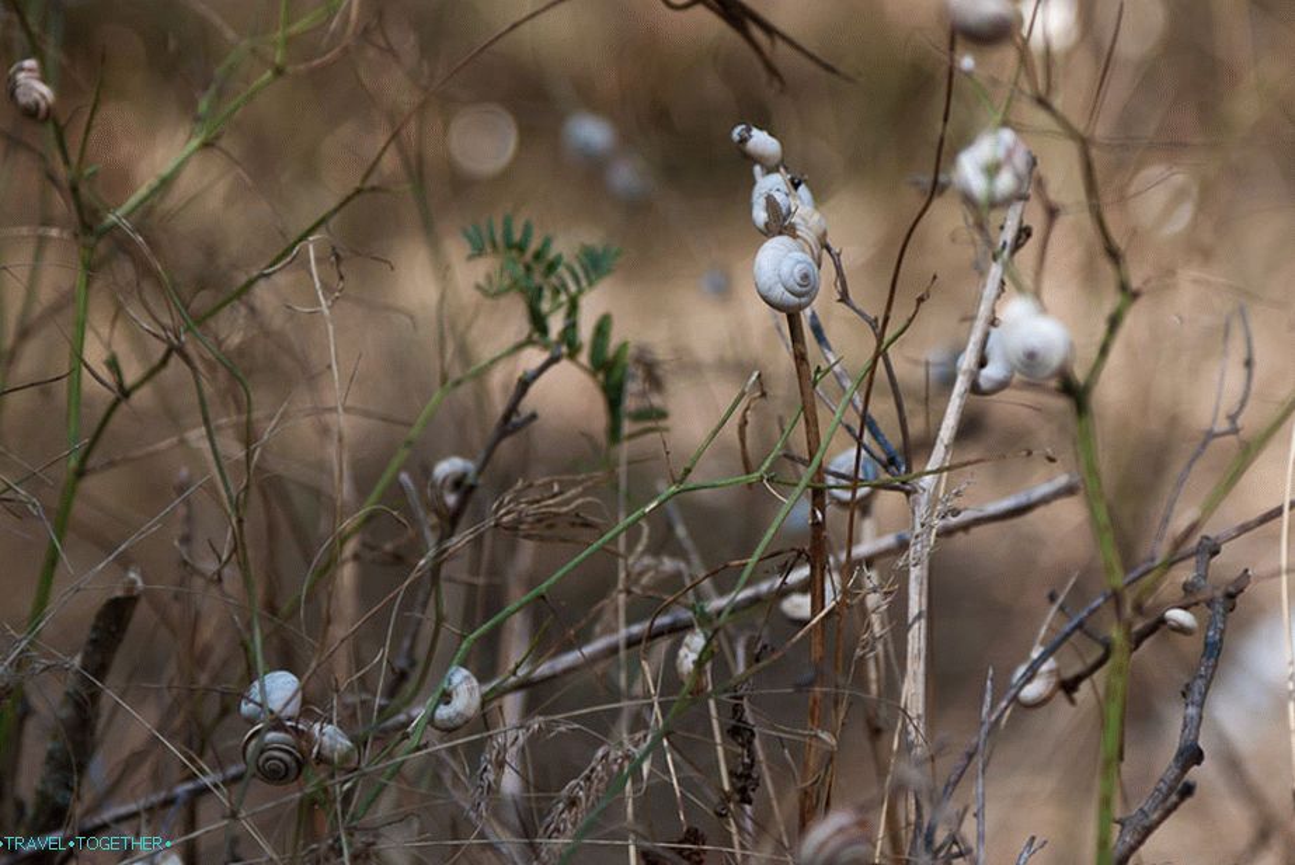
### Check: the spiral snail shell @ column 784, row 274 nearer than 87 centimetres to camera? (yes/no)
yes

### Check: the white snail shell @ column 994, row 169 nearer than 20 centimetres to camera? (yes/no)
no

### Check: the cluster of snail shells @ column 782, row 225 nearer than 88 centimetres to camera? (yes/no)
yes

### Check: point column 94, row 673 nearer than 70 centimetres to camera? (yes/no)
yes

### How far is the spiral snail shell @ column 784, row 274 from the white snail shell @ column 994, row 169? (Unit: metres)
0.043

